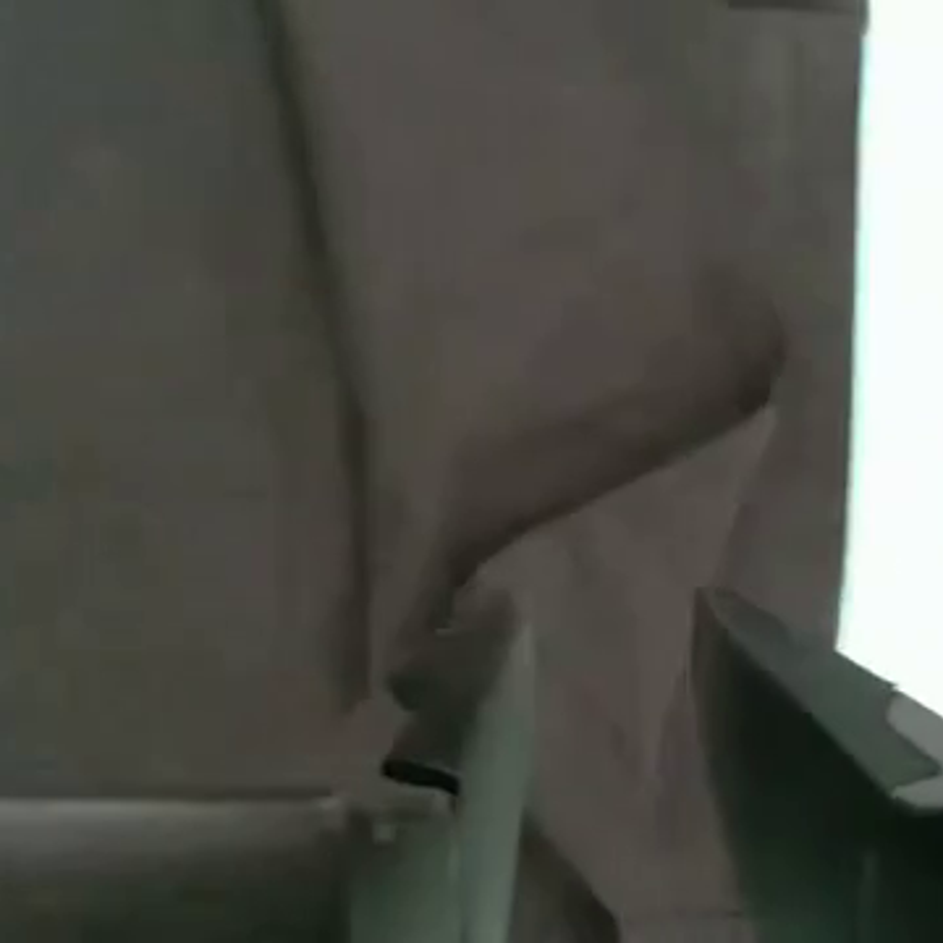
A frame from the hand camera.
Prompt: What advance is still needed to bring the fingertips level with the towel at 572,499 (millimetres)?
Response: 88

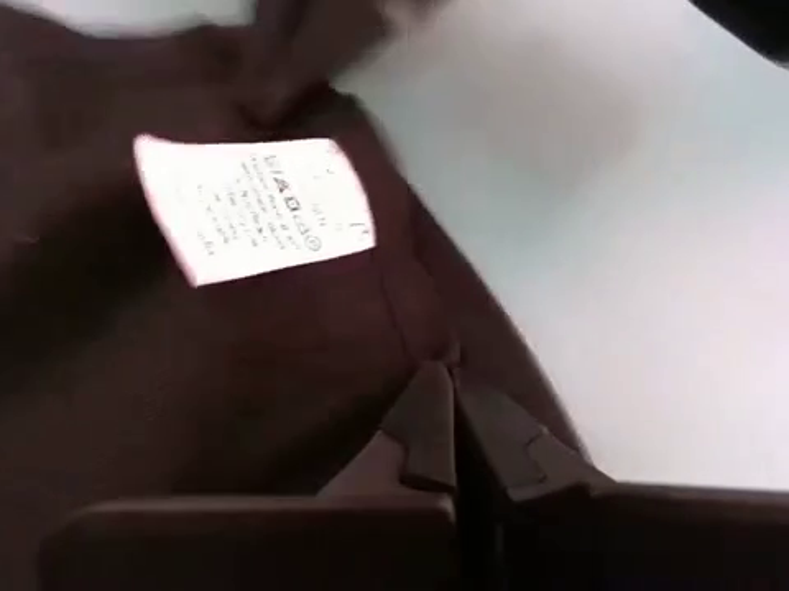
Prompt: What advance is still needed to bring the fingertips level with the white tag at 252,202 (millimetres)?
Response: 52

